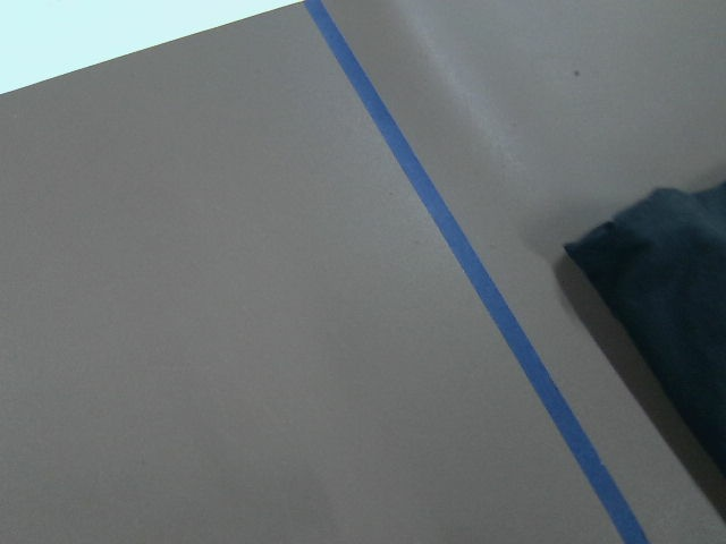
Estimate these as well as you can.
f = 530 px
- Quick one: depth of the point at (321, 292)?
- 25.4 centimetres
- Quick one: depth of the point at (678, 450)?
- 23.4 centimetres
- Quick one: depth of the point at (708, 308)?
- 25.7 centimetres
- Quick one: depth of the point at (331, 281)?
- 25.7 centimetres
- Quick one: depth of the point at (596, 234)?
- 26.2 centimetres
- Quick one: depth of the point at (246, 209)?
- 26.9 centimetres
